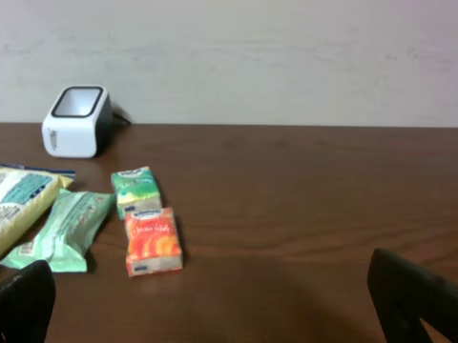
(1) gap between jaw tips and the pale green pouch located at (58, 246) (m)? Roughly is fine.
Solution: Measured from the fingertips, the pale green pouch located at (58, 246) is 0.24 meters away.
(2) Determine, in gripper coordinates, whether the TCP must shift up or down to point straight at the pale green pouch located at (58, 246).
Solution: In the gripper frame, pointing straight at the pale green pouch located at (58, 246) requires the gripper to move down.
